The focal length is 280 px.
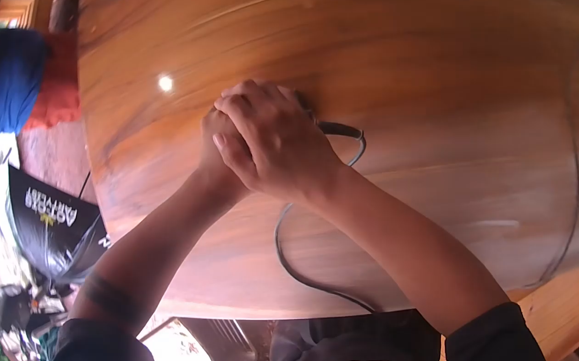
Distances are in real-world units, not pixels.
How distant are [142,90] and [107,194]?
0.764ft

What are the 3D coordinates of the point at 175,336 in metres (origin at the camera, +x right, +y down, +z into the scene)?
(-0.561, 0.736, 1.132)

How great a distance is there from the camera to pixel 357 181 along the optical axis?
25.1cm

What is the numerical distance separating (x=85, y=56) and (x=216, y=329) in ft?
4.338

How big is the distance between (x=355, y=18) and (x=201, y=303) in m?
0.567

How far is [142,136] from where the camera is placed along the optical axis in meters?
0.473

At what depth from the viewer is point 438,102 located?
357 mm

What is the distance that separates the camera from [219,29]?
0.400m

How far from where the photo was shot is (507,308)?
0.181 metres

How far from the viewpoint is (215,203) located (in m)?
0.261

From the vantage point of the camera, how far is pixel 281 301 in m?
0.460

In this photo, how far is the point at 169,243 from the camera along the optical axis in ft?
0.783

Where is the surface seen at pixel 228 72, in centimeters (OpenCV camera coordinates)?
(-9.7, -17.3, 41.9)

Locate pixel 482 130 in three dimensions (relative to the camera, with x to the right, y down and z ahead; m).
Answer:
(0.285, -0.082, 0.346)

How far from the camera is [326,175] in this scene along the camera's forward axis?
0.249 metres

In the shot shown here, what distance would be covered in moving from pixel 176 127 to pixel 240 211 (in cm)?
18.7
